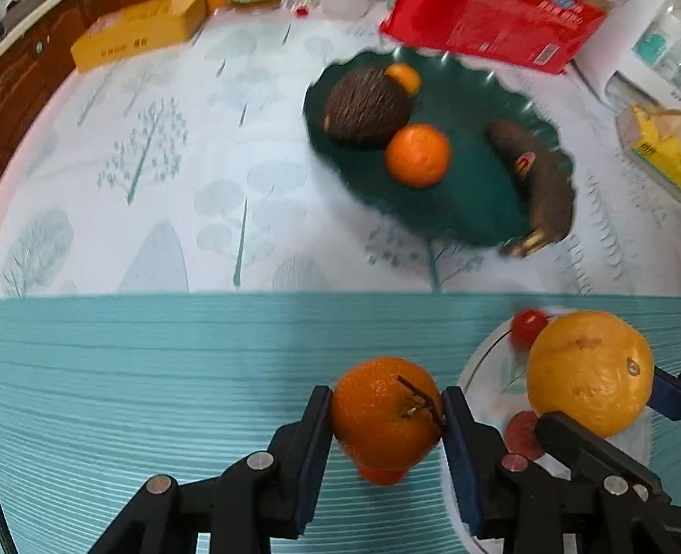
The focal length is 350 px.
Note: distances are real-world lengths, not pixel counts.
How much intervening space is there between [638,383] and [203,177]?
0.944 feet

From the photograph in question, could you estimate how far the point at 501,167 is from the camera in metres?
0.268

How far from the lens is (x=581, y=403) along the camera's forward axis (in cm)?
9.3

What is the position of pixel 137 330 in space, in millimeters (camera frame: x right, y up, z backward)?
(-132, -31, -193)

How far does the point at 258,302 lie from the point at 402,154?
136mm

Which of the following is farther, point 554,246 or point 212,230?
point 554,246

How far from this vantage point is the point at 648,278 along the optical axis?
24.8 cm

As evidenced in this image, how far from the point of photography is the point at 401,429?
0.097 meters

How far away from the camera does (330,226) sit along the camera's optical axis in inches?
9.18

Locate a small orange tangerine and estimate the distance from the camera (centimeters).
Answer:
(387, 413), 9.8 centimeters

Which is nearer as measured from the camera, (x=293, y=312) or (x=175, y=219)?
(x=293, y=312)

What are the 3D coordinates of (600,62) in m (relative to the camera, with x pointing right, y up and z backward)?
(0.382, 0.352, -0.343)

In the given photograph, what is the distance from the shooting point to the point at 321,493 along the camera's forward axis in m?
0.164

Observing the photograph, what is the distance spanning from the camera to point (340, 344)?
200 millimetres

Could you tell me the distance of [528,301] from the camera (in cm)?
22.3

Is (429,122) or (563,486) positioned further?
(429,122)

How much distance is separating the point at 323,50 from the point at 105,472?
0.432 m

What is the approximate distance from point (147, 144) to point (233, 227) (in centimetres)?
13.4
